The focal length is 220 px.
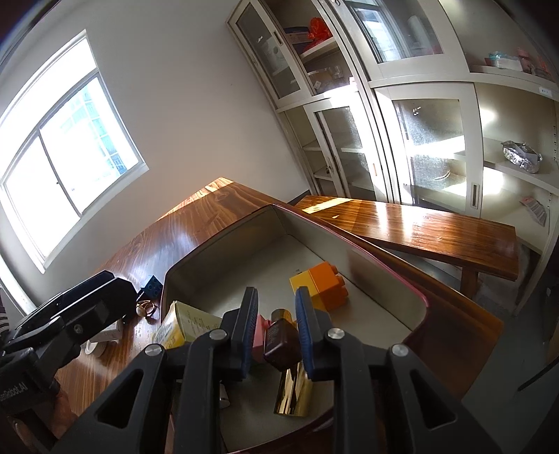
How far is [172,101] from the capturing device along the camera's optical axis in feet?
3.52

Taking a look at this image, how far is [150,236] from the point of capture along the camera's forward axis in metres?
0.68

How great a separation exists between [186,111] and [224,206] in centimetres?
105.8

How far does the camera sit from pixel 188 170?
4.236 feet

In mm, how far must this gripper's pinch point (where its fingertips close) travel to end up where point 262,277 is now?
137

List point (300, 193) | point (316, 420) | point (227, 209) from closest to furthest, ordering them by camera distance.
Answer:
point (316, 420) → point (227, 209) → point (300, 193)

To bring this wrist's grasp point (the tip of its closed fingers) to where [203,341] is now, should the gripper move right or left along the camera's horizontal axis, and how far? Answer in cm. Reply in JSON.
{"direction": "left", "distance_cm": 3.0}

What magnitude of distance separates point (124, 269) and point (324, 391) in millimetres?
666

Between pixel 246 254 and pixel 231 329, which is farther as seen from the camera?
pixel 246 254

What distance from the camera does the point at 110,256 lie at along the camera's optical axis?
47.89 inches

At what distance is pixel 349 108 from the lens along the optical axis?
0.85 metres

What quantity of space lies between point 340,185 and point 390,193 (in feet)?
1.41

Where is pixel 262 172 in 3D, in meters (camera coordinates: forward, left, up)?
(1.512, 0.099, 0.484)

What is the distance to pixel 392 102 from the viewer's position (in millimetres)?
621

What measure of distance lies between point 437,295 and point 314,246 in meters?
0.15

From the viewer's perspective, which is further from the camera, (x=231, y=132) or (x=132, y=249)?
(x=231, y=132)

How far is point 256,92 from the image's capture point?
4.152ft

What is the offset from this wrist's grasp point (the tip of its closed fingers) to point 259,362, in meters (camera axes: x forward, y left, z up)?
(0.035, 0.015, -0.071)

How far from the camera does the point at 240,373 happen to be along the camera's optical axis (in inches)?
2.60

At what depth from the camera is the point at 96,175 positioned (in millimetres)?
1083

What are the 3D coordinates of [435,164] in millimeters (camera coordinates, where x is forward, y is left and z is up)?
(666, -656, 305)

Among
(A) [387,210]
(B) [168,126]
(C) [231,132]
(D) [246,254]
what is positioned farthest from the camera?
(C) [231,132]

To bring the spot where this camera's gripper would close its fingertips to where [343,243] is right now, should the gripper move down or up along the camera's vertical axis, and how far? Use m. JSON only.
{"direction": "up", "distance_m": 0.033}

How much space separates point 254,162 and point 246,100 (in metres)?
0.46

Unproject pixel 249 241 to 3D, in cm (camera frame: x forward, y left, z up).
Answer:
(30.2, 3.7, -0.4)

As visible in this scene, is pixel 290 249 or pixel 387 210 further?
pixel 387 210

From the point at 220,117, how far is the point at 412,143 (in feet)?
3.83
